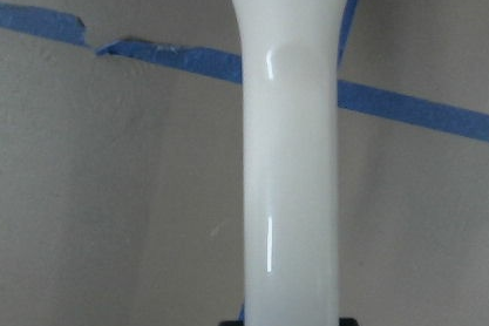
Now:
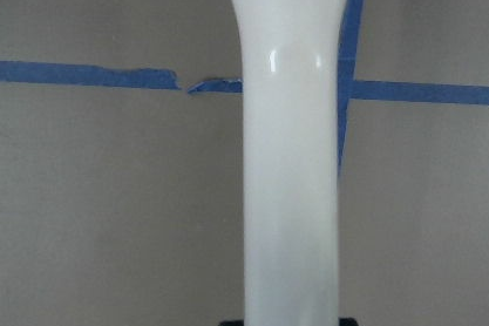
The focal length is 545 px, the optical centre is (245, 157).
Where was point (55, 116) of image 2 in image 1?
out of view
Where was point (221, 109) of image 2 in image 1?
[140, 81]
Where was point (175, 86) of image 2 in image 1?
[80, 39]
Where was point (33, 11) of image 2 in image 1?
out of view
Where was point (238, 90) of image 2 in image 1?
[168, 63]
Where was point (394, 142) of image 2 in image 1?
[377, 176]
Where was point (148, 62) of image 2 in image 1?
out of view
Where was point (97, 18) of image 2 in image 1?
out of view
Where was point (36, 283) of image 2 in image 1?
out of view
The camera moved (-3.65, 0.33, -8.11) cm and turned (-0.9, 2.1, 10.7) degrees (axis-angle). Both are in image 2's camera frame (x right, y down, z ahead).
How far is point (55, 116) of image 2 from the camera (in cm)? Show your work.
Match in image 1: out of view, so can't triangulate
Depth by eye ~ 26.8 cm
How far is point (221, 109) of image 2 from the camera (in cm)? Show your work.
Match in image 1: (140, 81)
Lens distortion: small
Corrected for the turn = (140, 81) rotated by (0.9, -2.1, -10.7) degrees = (106, 95)
Parallax in x = 106 - 221 = -115 px
Pixels from centre = 106 - 245 = -139 px
Depth = (focal length * move right - pixels from centre * move ahead) / parallax = (545 * (-3.65) - (-139) * (-8.11)) / (-115) = (-1989.25 - 1127.29) / (-115) = -3116.54 / (-115) = 27.1 cm
